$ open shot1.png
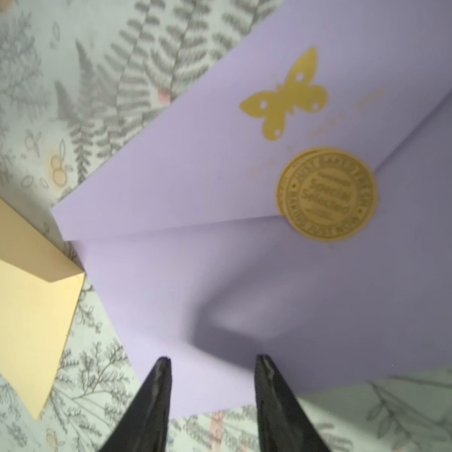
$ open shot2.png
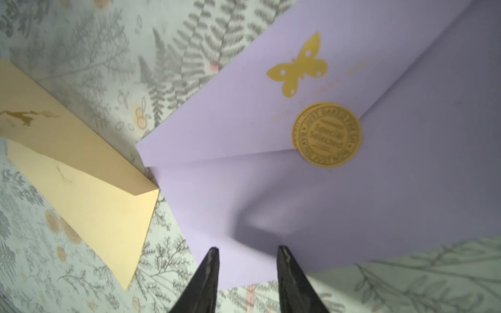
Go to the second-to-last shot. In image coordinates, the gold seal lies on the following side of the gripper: right.
